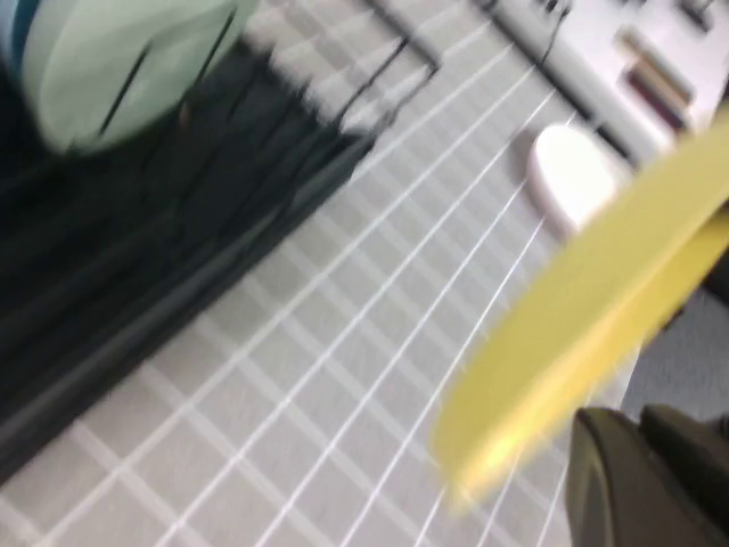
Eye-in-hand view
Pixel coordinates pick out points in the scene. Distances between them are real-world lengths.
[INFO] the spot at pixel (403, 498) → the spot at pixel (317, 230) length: 19.4 cm
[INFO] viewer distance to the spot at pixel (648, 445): 9.6 cm
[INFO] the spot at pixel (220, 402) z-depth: 38.9 cm
